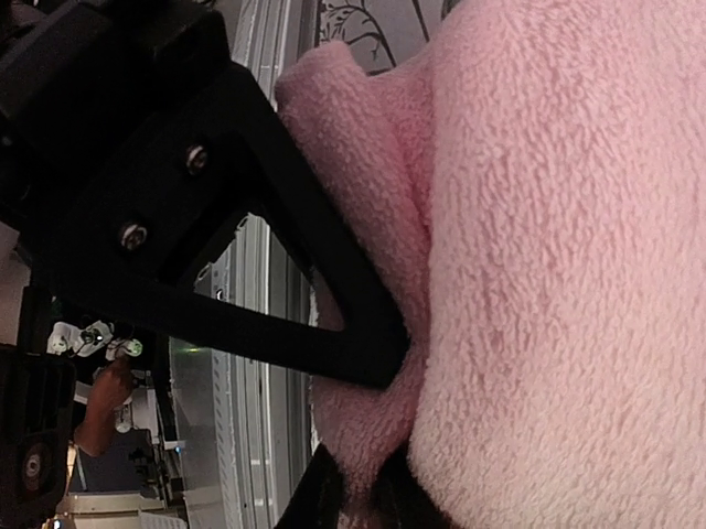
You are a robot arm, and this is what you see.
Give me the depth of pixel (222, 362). approximately 0.254 m
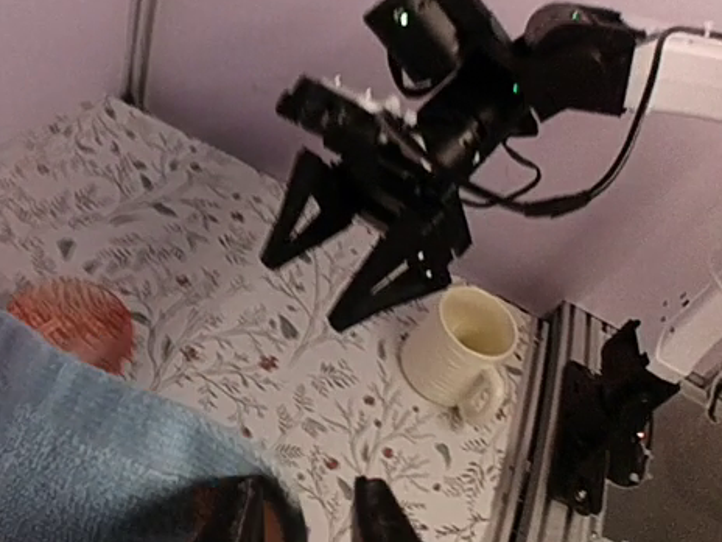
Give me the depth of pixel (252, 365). approximately 0.490 m
